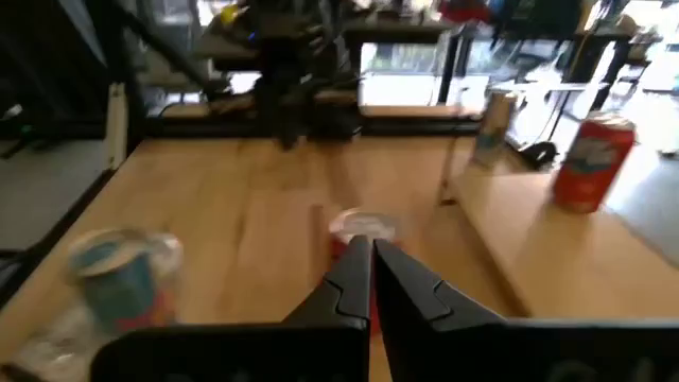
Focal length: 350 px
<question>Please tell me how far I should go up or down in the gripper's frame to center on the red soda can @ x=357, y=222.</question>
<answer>Down by 7.5 cm</answer>
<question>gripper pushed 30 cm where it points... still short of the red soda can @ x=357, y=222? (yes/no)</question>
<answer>No</answer>
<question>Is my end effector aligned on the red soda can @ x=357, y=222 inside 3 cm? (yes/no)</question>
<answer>No</answer>
